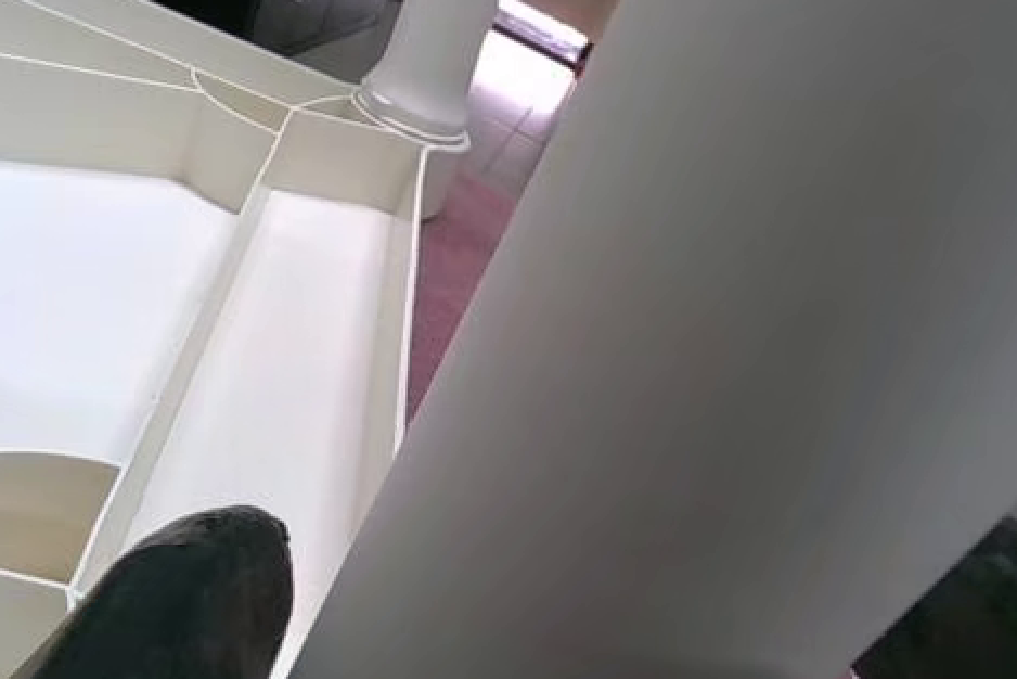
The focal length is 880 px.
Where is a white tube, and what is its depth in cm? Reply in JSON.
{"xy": [812, 426], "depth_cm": 5.4}
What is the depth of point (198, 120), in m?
0.351
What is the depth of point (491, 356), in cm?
6.5
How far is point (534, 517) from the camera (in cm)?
6.0
